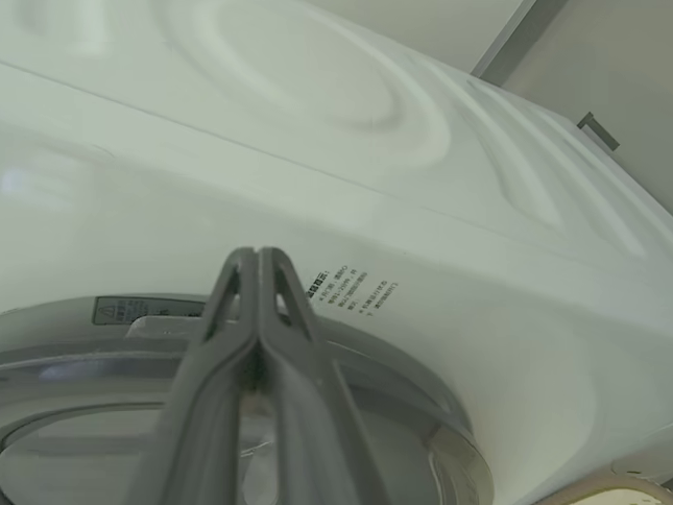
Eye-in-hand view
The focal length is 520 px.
- how far apart the spot at (42, 267) and the pale fitting @ (167, 328)
Tell me briefly.
- approx 7.2 cm
- Less than 50 cm from the camera: is that where the spot at (155, 345) is?
- yes
- For my depth test, please say which of the spot at (381, 360) and the spot at (22, 375) is the farther object. Tell me briefly.
- The spot at (381, 360) is the more distant one.
- What distance separates the spot at (289, 231) from the camera? Tell me briefly.
- I'd estimate 25.7 cm.
- Can you tell how far the pale fitting @ (167, 328) is from the camera? Tell me briefly.
- 26.1 cm from the camera.
- From this vantage point, how far off is the spot at (42, 267)? Tell me briefly.
- The spot at (42, 267) sits about 24.4 cm away.
- What's the z-distance of the spot at (75, 191) from the camera? Tell me briefly.
- Somewhere near 22.2 cm.
- Estimate depth: the spot at (113, 227). Tell me briefly.
- Looks like 23.8 cm.
